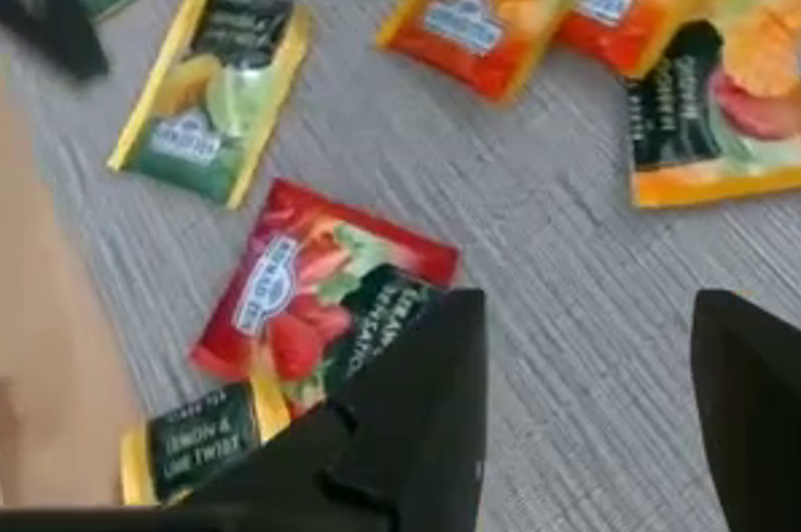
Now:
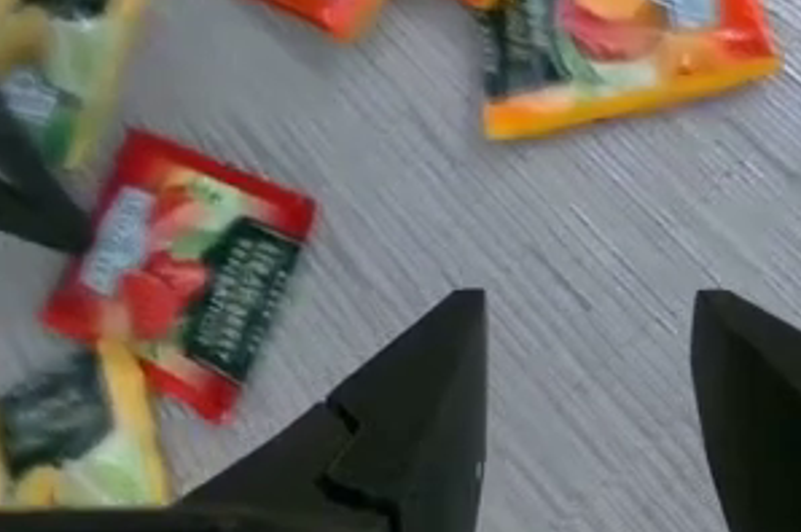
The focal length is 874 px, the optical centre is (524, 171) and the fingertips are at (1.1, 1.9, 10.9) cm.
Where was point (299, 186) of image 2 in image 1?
[445, 239]
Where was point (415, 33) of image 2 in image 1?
[565, 99]
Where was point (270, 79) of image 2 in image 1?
[422, 135]
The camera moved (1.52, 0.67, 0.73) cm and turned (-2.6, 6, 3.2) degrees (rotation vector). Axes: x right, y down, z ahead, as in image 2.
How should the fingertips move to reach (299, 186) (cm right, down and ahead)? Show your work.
Match in image 1: (445, 239)
Lens distortion: small
Without the rotation = (445, 239) rotated by (2.6, -6, -3.2) degrees = (355, 207)
Disparity in x = 355 − 299 = 56 px
Pixels from centre = 355 − 524 = -169 px
Depth = (focal length × move right − pixels from centre × move ahead) ÷ disparity = (874 × 1.52 − (-169) × 0.73) ÷ 56 = (1328.48 − (-123.37)) ÷ 56 = 1451.85 ÷ 56 = 25.9 cm
Right of the camera = (x − centre x) × depth ÷ focal length = (299 − 524) × 25.9 ÷ 874 = -6.7 cm
Down from the camera = (y − centre y) × depth ÷ focal length = (186 − 171) × 25.9 ÷ 874 = 0.4 cm
Offset = (right, down, depth) − fingertips = (-6.7, 0.4, 25.9) − (1.1, 1.9, 10.9) = (-7.8, -1.5, 15.0) cm
Would closing now pinch that exact spot? no
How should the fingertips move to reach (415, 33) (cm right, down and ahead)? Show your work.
Match in image 1: (565, 99)
Lens distortion: small
Without the rotation = (565, 99) rotated by (2.6, -6, -3.2) degrees = (468, 59)
Disparity in x = 468 − 415 = 53 px
Pixels from centre = 468 − 524 = -56 px
Depth = (focal length × move right − pixels from centre × move ahead) ÷ disparity = (874 × 1.52 − (-56) × 0.73) ÷ 53 = (1328.48 − (-40.88)) ÷ 53 = 1369.36 ÷ 53 = 25.8 cm
Right of the camera = (x − centre x) × depth ÷ focal length = (415 − 524) × 25.8 ÷ 874 = -3.2 cm
Down from the camera = (y − centre y) × depth ÷ focal length = (33 − 171) × 25.8 ÷ 874 = -4.1 cm
Offset = (right, down, depth) − fingertips = (-3.2, -4.1, 25.8) − (1.1, 1.9, 10.9) = (-4.3, -6.0, 14.9) cm
Would closing now pinch that exact spot? no
